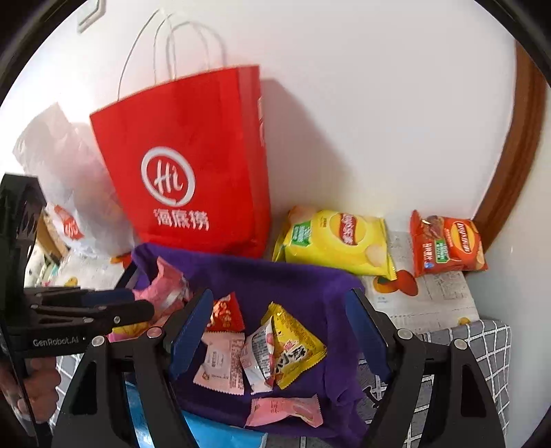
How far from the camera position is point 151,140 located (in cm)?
19.4

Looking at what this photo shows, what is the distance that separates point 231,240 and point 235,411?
21.7 cm

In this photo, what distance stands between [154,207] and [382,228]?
36.5 cm

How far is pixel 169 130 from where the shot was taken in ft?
0.606

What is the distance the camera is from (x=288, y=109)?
10.20 inches

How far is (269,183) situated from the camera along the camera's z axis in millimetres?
346

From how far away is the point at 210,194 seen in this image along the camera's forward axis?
23.9 cm

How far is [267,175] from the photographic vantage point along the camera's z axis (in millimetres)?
329

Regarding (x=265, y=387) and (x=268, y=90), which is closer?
(x=265, y=387)

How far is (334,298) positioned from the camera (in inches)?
10.07

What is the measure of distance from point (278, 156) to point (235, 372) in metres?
0.298

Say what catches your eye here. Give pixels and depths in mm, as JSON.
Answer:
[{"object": "yellow packet", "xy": [296, 345], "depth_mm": 191}, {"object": "red paper bag", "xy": [193, 173], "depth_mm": 222}, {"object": "orange chips bag", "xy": [448, 244], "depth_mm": 292}, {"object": "white-pink packet", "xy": [220, 365], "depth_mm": 190}, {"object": "pink peach packet", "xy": [286, 409], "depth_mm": 141}, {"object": "yellow chips bag", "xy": [338, 237], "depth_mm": 309}]

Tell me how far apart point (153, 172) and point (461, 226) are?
52.6 cm

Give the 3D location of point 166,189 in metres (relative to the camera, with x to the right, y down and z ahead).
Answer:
(-0.148, -0.058, 0.243)

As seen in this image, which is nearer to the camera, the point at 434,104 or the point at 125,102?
the point at 125,102

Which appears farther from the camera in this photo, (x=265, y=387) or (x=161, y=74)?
(x=161, y=74)

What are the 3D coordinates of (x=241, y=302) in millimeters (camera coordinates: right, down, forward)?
(-52, 91, 272)

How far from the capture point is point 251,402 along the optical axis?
17.1 centimetres
